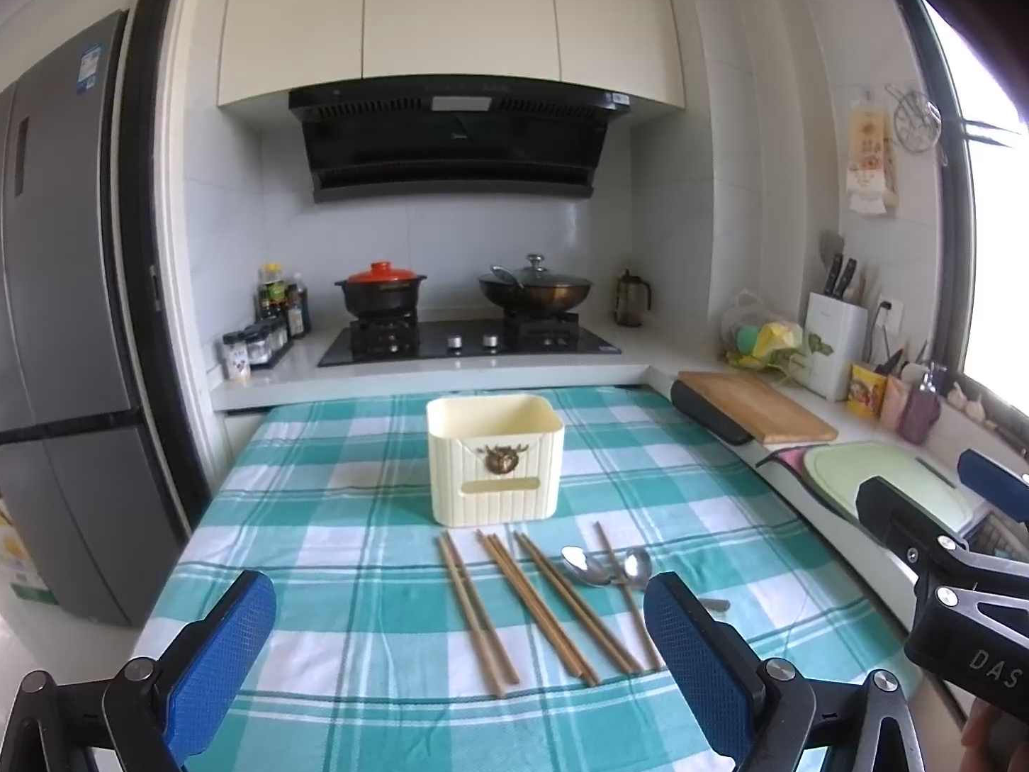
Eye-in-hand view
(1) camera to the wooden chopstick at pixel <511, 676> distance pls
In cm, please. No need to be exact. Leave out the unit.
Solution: 35
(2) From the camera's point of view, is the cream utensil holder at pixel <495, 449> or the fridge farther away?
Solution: fridge
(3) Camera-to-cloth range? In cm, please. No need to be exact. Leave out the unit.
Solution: 29
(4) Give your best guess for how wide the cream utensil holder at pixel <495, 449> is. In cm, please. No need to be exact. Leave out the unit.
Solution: 16
